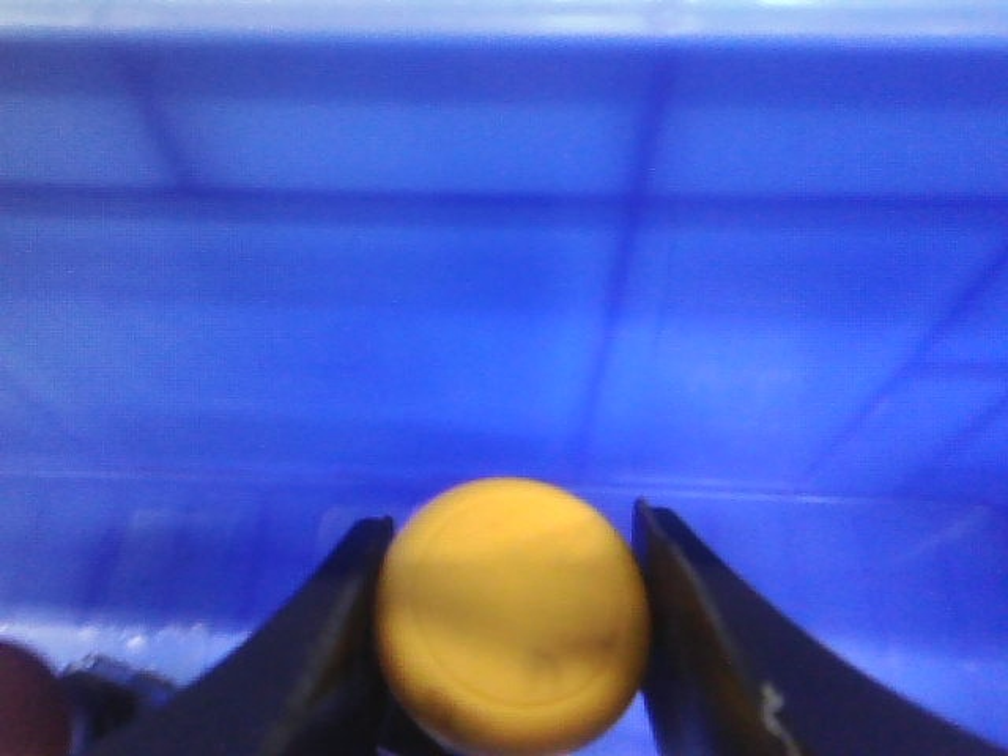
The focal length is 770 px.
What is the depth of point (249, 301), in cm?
13.6
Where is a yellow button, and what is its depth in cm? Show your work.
Pixel: (512, 626)
Opposite edges: (377, 617), (648, 617)
Apparent size = 648 − 377 = 271 px
Real size ≈ 3.4 cm
Distance from the camera = focal length × real size / apparent size = 770 × 3.4 / 271 = 9.7 cm
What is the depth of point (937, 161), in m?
0.106
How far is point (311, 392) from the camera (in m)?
0.164
